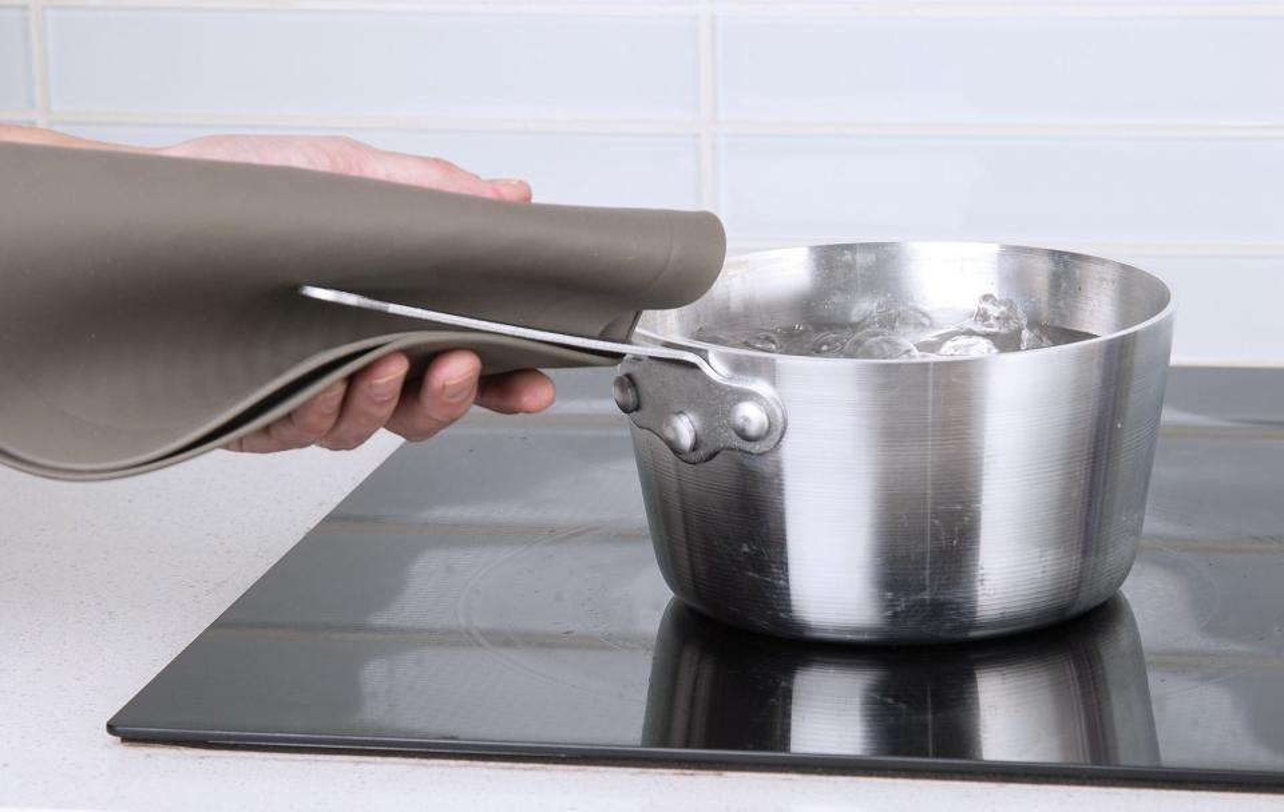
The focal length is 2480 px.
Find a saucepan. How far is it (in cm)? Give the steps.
Pixel: (894, 443)
Endpoints: (318, 296), (1154, 443)
Span in the image = sqrt((1154 - 318)^2 + (443 - 296)^2) = 849 px
Actual span: about 25.6 cm
Distance = focal length * actual span / span in the image = 2480 * 25.6 / 849 = 74.8 cm
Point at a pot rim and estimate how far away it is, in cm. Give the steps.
Pixel: (927, 360)
Endpoints: (634, 332), (1176, 296)
Span in the image = sqrt((1176 - 634)^2 + (332 - 296)^2) = 543 px
Actual span: about 16.7 cm
Distance = focal length * actual span / span in the image = 2480 * 16.7 / 543 = 76.3 cm
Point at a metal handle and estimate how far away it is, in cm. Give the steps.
Pixel: (639, 385)
Endpoints: (302, 285), (784, 430)
Span in the image = sqrt((784 - 302)^2 + (430 - 285)^2) = 503 px
Actual span: about 15.1 cm
Distance = focal length * actual span / span in the image = 2480 * 15.1 / 503 = 74.4 cm
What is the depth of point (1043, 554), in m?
0.749
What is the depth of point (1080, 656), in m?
0.759
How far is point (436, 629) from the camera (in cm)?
79.5
